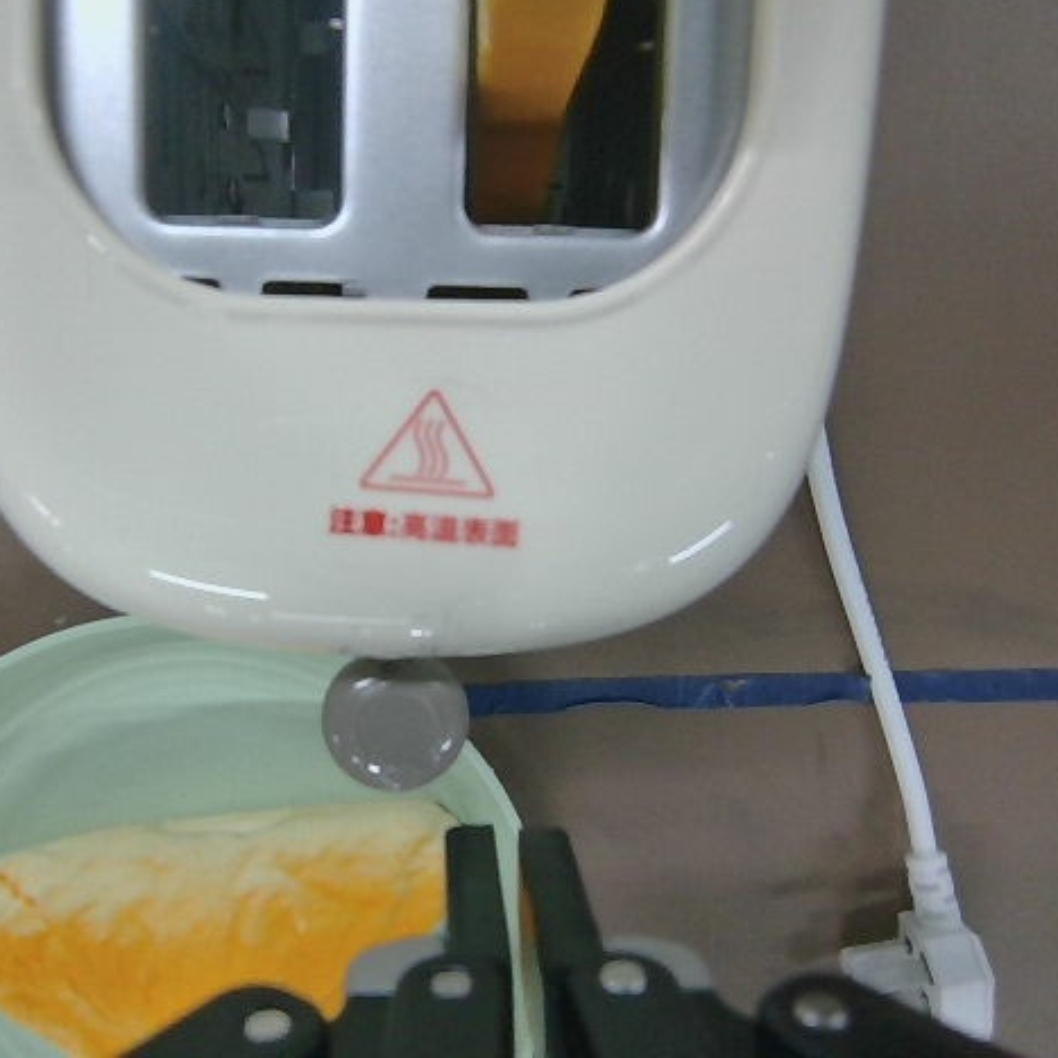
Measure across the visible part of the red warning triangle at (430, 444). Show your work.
True span ≈ 1.4 cm
Edges: (426, 492), (435, 390)
Apparent span = √((435 − 426)² + (492 − 390)²) = 102 px
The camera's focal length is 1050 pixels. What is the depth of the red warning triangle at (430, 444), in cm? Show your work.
Depth = focal length × true span / apparent span = 1050 × 1.4 / 102 = 14.4 cm
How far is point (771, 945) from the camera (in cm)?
32.0
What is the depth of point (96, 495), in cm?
14.0
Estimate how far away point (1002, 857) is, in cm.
31.9
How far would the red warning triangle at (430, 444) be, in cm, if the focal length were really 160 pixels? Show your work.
Depth = focal length × true span / apparent span = 160 × 1.4 / 102 = 2.2 cm
